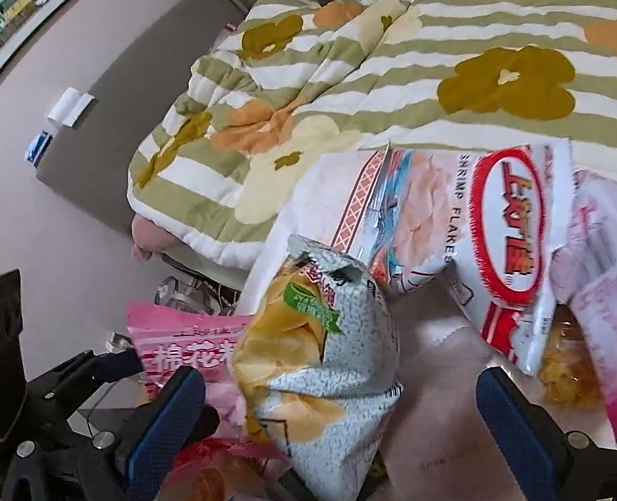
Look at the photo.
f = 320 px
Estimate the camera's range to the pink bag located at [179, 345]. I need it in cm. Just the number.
18.4
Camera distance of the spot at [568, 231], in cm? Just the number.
9.5
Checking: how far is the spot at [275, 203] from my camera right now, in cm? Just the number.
56.5
